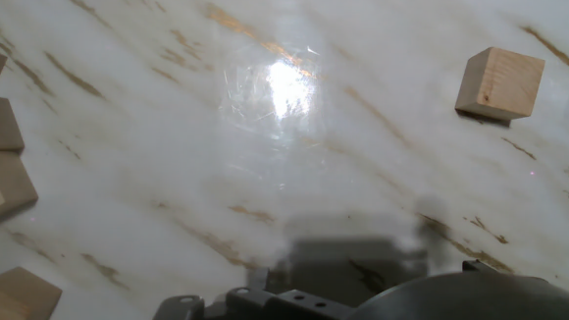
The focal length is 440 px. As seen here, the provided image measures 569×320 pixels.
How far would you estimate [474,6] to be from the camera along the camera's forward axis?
421 millimetres

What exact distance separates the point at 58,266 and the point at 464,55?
1.434 ft

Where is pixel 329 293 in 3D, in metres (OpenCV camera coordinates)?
(0.043, 0.129, 0.426)

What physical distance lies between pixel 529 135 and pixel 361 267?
0.202 metres

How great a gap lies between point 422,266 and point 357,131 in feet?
0.472

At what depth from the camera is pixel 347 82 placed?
42.3 cm

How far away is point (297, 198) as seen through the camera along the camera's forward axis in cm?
42.5

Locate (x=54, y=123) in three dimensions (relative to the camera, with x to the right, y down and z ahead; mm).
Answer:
(-220, -35, 428)

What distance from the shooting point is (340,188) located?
16.70 inches

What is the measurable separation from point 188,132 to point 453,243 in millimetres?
275

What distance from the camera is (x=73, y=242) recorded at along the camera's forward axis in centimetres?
42.9

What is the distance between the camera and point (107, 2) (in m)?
0.425

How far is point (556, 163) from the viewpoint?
422 mm

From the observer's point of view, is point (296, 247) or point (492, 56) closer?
point (492, 56)

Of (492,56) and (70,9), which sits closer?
(492,56)

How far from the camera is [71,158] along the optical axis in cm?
42.8

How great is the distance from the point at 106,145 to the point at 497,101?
355 mm

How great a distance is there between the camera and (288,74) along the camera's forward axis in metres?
0.424

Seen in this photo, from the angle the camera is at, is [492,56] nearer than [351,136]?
Yes

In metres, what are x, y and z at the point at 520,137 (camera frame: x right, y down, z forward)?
(0.224, -0.021, 0.422)

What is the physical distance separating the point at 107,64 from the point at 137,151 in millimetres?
88
